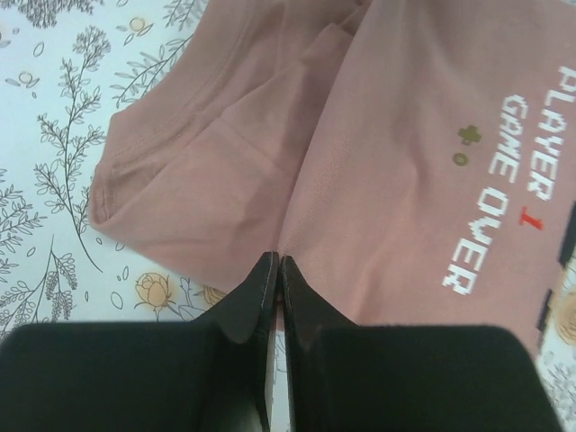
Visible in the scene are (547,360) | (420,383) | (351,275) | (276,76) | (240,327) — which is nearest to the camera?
(420,383)

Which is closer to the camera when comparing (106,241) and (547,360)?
(106,241)

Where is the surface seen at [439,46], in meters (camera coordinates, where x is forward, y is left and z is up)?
(0.192, -0.087, 0.095)

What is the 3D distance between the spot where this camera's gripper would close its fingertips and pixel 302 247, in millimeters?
19

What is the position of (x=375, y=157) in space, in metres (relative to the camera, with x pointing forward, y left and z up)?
(0.181, -0.049, 0.031)

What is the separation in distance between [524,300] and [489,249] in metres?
0.03

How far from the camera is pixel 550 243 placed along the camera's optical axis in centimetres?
17.7

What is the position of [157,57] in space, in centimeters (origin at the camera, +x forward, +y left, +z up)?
(19.2, 6.8, 8.9)

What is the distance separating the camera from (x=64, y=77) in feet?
0.61

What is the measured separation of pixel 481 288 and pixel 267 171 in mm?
124

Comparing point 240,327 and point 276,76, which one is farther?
point 276,76

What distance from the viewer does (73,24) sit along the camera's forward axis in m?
0.18

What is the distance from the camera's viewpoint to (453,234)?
179 mm

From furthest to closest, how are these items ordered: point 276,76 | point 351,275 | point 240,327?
point 276,76
point 351,275
point 240,327

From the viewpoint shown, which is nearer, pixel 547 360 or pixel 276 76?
pixel 276 76

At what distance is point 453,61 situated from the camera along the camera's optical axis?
0.19 m

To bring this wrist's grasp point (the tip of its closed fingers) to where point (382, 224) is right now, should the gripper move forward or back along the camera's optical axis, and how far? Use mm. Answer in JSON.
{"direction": "forward", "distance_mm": 31}

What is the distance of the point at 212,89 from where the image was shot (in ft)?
0.64

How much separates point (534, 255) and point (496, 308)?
0.03 metres

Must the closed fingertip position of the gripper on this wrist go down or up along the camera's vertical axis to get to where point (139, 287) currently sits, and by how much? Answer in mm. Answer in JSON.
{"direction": "down", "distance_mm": 19}

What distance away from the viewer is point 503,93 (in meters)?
0.19

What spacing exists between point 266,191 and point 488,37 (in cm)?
15.0

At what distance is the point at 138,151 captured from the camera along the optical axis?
186 millimetres

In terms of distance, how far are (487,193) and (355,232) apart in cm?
7.2

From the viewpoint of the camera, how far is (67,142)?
0.607ft

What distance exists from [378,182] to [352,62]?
62 mm

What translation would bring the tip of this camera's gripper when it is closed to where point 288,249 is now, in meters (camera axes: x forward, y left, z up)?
(0.011, -0.005, 0.004)
